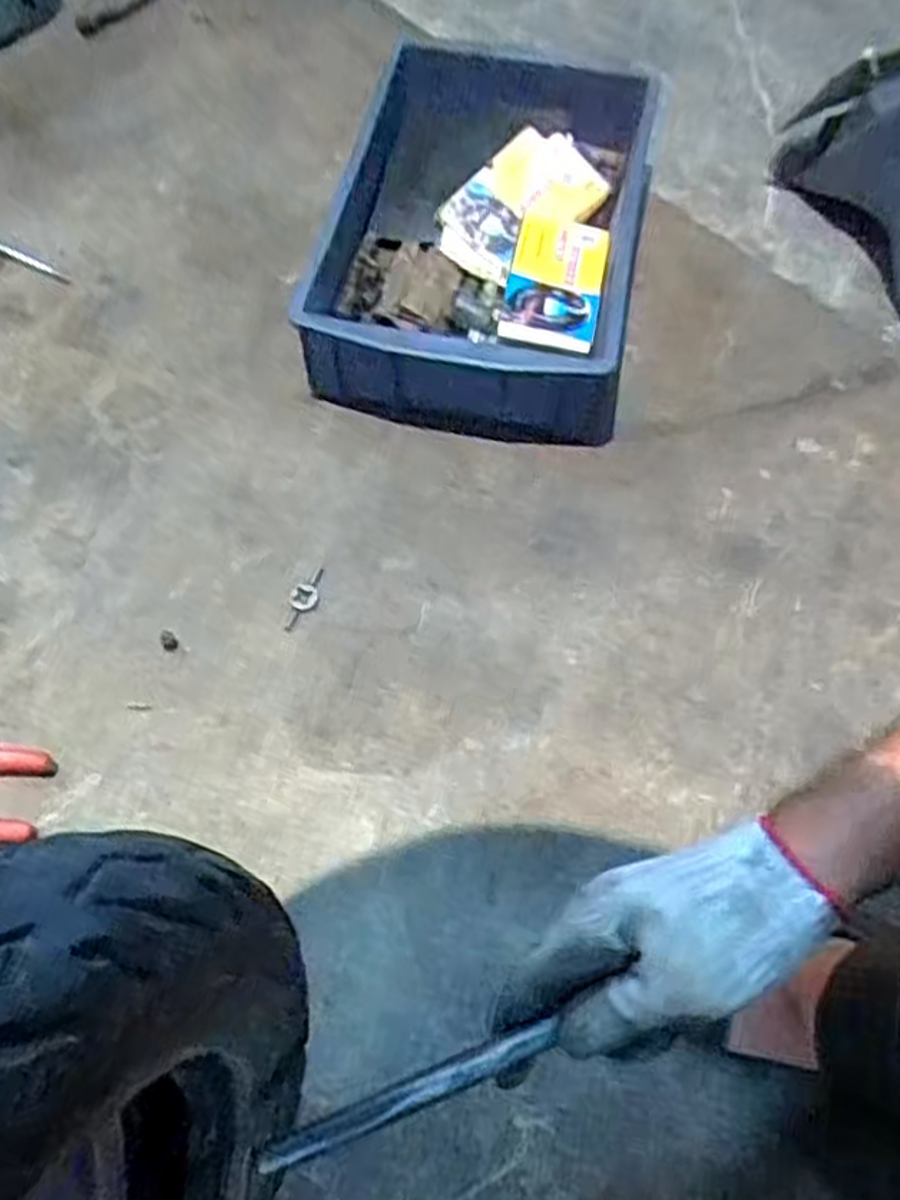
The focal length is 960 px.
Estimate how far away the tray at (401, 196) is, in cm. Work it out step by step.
Edge pixels: (499, 51), (442, 429)
True span ≈ 31.3 cm
Span in the image = √((499 − 442)² + (429 − 51)²) = 382 px
Depth = focal length × true span ÷ span in the image = 960 × 31.3 ÷ 382 = 78.7 cm
